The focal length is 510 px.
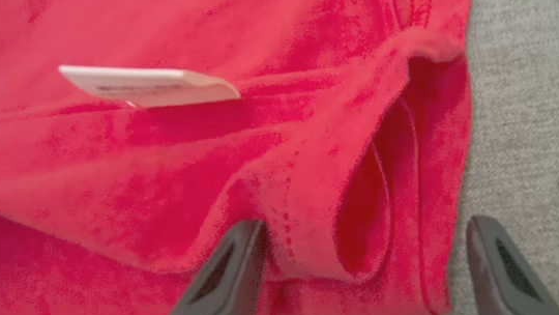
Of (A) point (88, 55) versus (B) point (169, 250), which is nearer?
(B) point (169, 250)

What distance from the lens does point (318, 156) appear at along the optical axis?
0.111m

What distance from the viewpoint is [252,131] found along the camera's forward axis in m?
0.140

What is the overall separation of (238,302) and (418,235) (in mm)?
43

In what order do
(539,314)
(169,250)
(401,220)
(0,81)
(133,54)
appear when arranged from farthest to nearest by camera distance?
(0,81) → (133,54) → (169,250) → (401,220) → (539,314)

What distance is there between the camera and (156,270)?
129 millimetres

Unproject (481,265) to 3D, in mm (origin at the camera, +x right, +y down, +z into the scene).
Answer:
(38, 20, 90)

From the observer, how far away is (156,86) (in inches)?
5.54

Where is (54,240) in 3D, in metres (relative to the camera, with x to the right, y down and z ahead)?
(-0.060, 0.023, 0.149)

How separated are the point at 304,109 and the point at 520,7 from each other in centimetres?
6.5

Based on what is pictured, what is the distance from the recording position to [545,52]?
12.3 centimetres

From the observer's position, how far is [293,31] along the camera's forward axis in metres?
0.151

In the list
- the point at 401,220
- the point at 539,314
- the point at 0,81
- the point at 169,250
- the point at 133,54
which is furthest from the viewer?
the point at 0,81

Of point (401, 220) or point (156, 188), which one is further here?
point (156, 188)

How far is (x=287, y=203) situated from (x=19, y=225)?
85 mm

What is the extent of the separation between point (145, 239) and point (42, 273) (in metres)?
0.033

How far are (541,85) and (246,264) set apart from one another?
82 millimetres

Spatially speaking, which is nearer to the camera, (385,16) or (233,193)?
(233,193)

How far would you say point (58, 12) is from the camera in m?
0.208

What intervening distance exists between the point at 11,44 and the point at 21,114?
0.148 feet

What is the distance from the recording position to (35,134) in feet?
0.551

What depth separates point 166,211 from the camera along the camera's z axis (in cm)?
13.6

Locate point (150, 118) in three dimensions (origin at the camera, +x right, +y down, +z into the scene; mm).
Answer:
(-35, -10, 154)
